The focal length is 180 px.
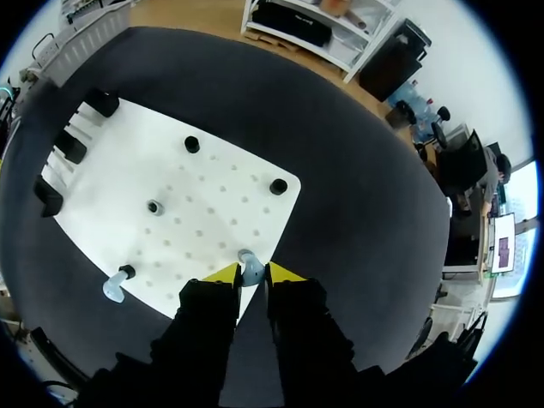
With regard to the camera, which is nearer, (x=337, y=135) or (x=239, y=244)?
(x=239, y=244)

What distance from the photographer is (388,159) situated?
0.212 metres

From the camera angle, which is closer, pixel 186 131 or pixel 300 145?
pixel 186 131

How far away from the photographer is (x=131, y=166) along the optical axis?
0.405 ft

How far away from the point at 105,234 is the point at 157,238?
0.055 m

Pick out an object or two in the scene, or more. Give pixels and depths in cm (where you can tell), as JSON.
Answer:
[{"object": "small light blue earbud", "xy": [248, 267]}, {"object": "black peg", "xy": [127, 272], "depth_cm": 10.0}, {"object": "board", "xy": [213, 214], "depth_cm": 13.7}]

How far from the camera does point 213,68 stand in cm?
16.9

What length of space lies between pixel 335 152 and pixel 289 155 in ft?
0.183

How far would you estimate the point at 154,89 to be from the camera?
145 millimetres

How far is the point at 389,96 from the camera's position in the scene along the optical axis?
1.340 meters

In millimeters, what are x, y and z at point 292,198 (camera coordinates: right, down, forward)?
(17, -5, 157)

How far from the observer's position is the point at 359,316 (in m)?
0.161

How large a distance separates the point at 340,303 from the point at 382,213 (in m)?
0.114

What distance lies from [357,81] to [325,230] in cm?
197.8

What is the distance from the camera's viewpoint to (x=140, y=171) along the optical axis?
0.125 m

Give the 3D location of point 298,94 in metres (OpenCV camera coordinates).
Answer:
(0.034, -0.132, 0.190)

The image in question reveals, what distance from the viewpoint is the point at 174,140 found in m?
0.138
